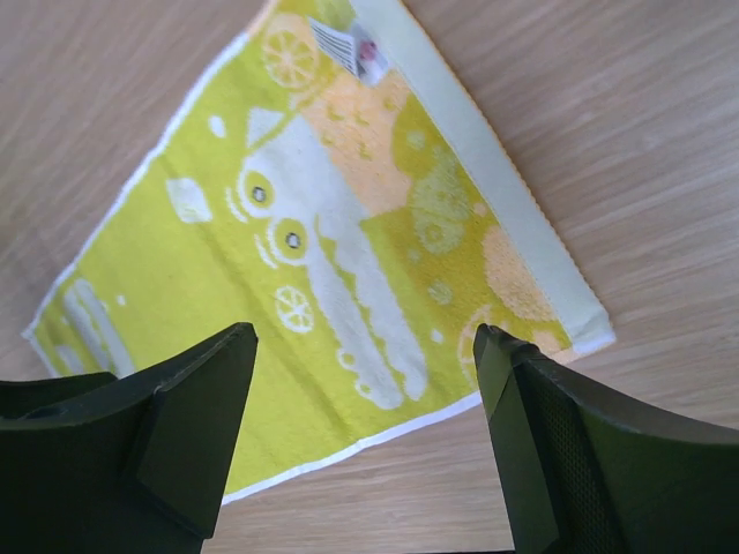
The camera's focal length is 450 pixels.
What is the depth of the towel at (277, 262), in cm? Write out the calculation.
True span ≈ 23.8 cm
Opposite edges: (180, 107), (387, 438)
Span in the image = √((387 − 180)² + (438 − 107)²) = 390 px
Distance = focal length × true span / span in the image = 450 × 23.8 / 390 = 27.5 cm
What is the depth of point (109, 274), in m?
0.35
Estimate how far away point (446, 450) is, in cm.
26.4
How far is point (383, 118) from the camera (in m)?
0.22
